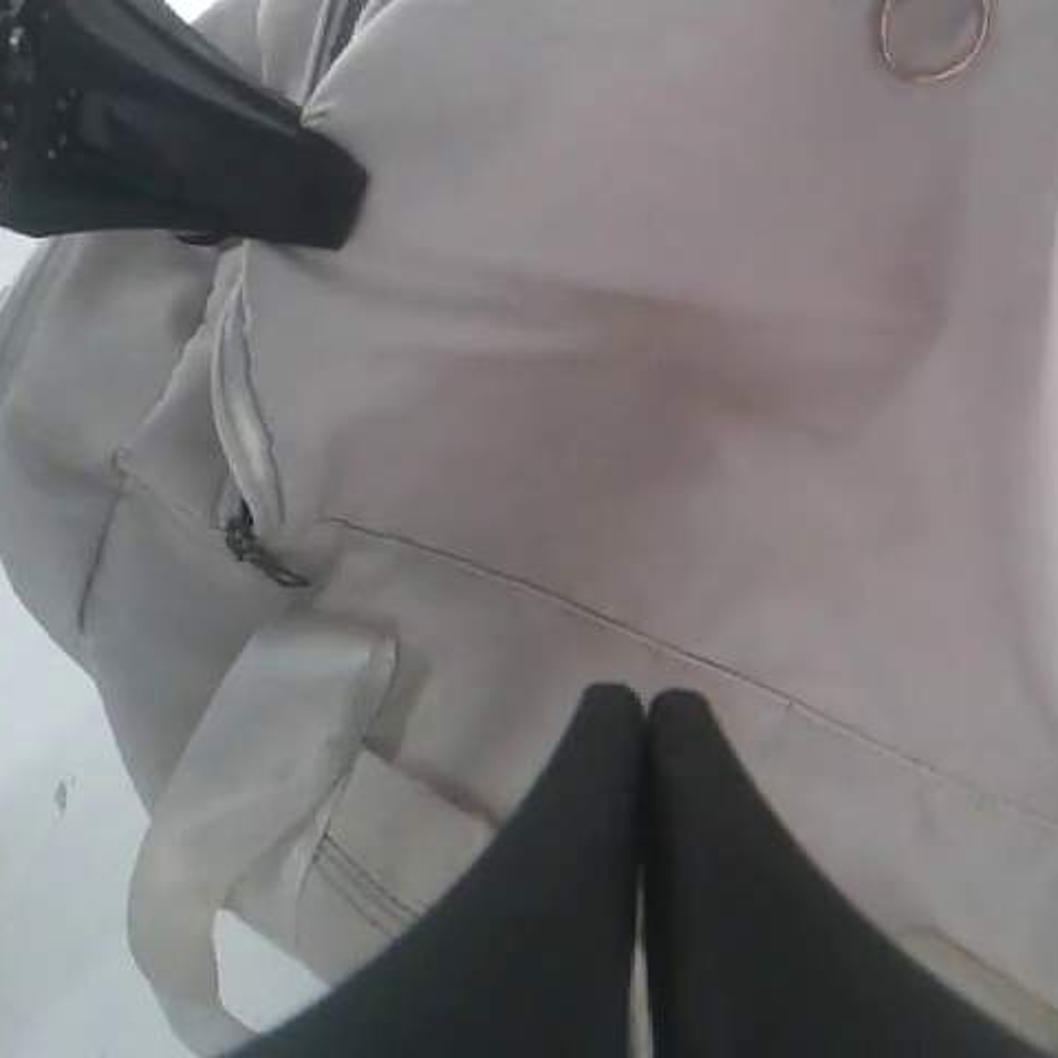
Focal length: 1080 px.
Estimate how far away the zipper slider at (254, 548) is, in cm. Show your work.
Actual span ~ 3.0 cm
Edge pixels: (231, 519), (286, 587)
Apparent span = sqrt((286 - 231)**2 + (587 - 519)**2) = 87 px
Depth = focal length * actual span / apparent span = 1080 * 3.0 / 87 = 37.2 cm
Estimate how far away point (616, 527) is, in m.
0.35
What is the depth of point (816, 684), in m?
0.30
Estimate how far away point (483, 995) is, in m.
0.06
